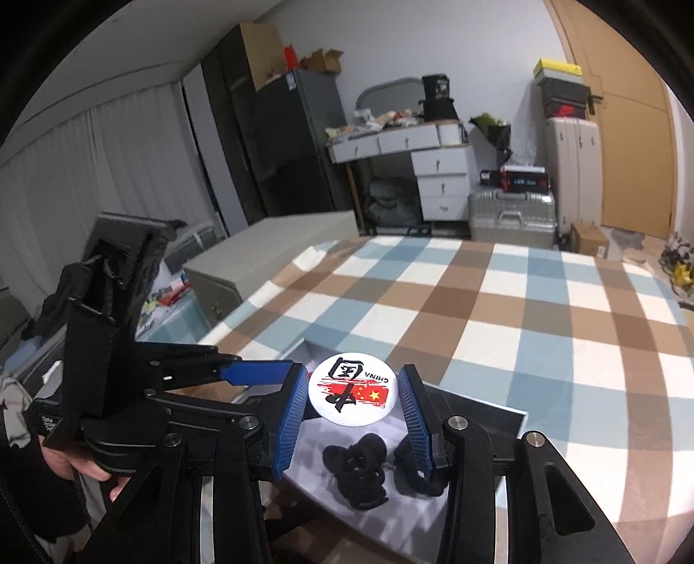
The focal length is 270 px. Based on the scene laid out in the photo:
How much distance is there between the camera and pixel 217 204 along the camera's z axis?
9.104 ft

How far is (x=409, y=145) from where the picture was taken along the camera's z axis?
1388 millimetres

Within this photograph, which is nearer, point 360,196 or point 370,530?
point 370,530

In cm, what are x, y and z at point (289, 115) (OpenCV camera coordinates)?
(-49.8, -140.4, 162.1)

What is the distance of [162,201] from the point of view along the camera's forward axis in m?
2.329

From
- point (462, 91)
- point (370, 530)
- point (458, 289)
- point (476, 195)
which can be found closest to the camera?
point (370, 530)

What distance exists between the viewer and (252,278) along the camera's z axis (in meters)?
0.462

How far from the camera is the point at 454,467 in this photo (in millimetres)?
62

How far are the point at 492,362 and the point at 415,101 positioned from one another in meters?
1.982

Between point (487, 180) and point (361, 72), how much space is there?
141.5 centimetres

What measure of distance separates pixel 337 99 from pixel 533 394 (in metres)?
2.395

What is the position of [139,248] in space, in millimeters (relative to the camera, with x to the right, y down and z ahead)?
(-77, -19, 72)

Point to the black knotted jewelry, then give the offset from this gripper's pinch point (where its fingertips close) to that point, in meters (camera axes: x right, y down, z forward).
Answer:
(359, 471), offset (0.001, 0.060, 0.001)

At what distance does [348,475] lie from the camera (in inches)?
5.14

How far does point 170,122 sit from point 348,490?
3.693 m

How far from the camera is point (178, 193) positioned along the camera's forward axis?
8.073 ft

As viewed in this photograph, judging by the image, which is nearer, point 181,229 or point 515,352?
point 515,352

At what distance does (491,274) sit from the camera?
0.353 metres
